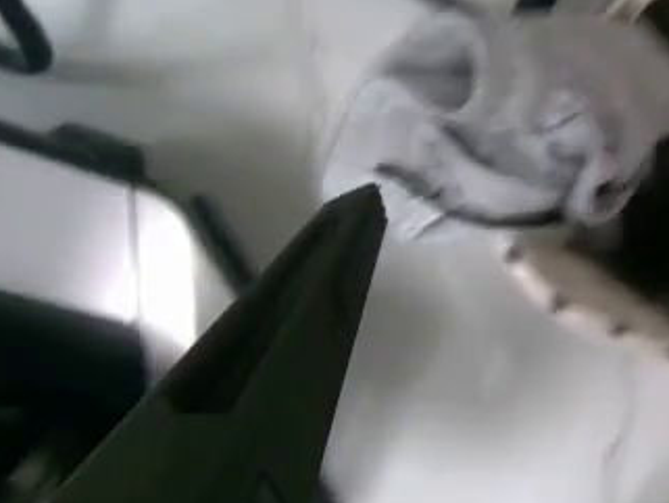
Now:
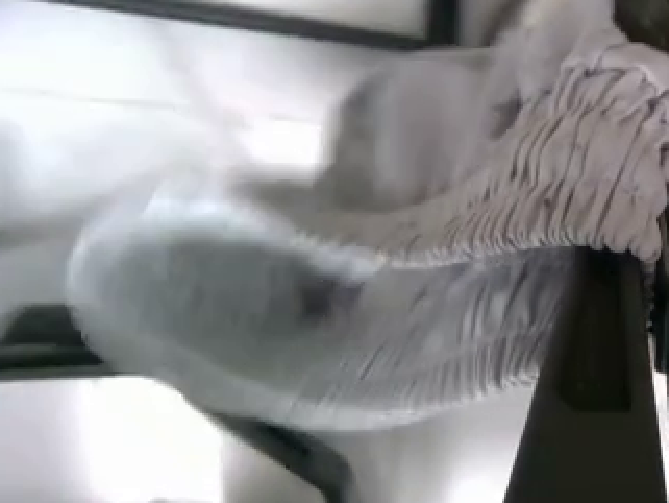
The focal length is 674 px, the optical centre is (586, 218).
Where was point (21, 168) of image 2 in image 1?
[115, 15]
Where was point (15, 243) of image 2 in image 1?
[82, 78]
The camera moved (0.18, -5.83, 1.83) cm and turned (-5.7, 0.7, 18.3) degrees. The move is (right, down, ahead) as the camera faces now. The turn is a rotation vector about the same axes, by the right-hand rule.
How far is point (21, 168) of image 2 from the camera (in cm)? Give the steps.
Same point in image 1: (115, 15)
Lens distortion: too large to triangulate
Depth by eye ~ 60.1 cm
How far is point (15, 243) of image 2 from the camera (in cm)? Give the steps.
Same point in image 1: (82, 78)
Lens distortion: too large to triangulate
Depth by eye ~ 60.5 cm
